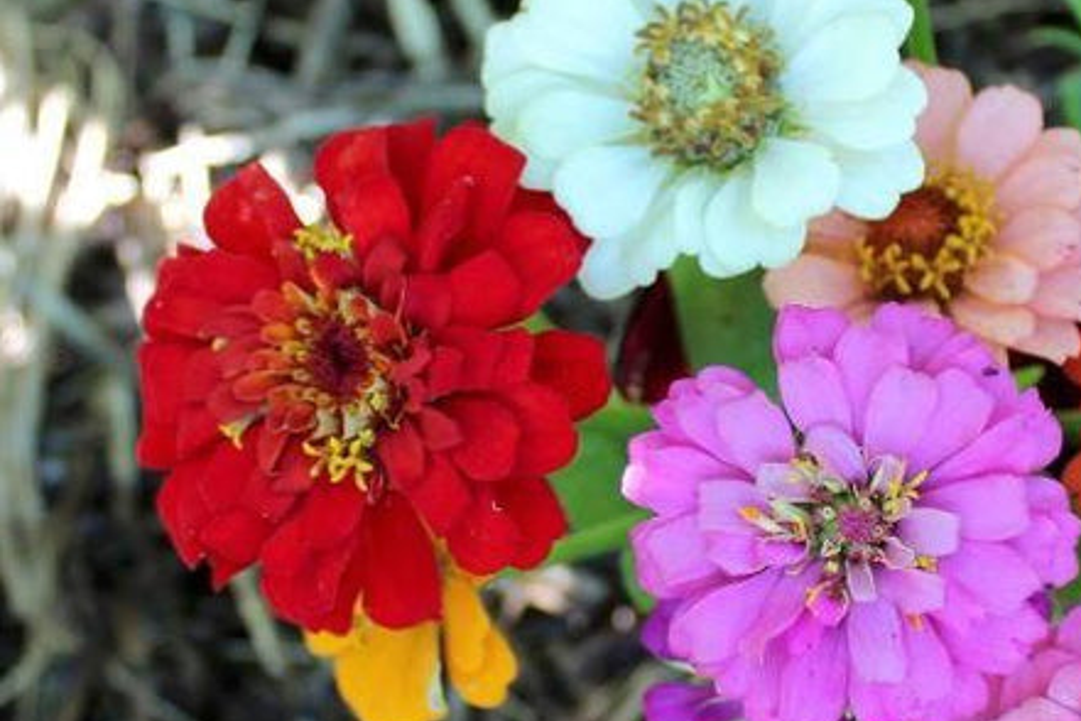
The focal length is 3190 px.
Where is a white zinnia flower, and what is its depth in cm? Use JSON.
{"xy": [707, 82], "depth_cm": 49.0}
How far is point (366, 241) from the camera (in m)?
0.47
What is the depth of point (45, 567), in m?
0.70
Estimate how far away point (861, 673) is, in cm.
44.2
